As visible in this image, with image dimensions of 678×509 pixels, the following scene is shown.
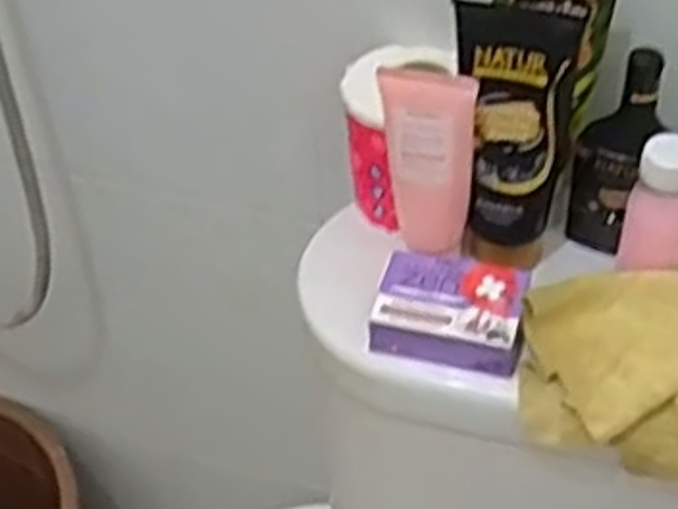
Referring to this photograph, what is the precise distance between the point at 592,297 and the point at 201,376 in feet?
1.60

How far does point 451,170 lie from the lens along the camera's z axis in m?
0.66

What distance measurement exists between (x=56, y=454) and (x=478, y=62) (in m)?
0.76

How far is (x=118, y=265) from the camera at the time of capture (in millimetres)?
1017

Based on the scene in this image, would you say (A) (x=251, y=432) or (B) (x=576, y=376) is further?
(A) (x=251, y=432)

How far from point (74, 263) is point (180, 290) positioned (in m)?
0.13

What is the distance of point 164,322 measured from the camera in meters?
1.02

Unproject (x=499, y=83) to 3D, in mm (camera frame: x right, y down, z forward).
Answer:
(94, -100, 646)

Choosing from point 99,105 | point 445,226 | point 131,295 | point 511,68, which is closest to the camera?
point 511,68

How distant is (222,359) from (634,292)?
46.5cm

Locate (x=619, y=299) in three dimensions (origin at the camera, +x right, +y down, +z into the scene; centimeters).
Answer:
(16.9, 2.7, 66.4)

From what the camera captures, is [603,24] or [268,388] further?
[268,388]

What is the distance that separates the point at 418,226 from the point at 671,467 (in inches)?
8.29

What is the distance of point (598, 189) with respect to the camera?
705mm

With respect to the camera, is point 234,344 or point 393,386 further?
point 234,344

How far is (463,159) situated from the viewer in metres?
0.66

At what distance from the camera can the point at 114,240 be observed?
100.3 cm

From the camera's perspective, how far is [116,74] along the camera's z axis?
921mm

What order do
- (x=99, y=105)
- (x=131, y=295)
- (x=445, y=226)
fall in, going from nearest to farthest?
1. (x=445, y=226)
2. (x=99, y=105)
3. (x=131, y=295)

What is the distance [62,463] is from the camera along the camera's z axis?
120.9cm

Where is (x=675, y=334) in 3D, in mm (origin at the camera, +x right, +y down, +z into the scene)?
(196, 47, 640)

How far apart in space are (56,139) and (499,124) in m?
0.45

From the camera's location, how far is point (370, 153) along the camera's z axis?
71.6 cm
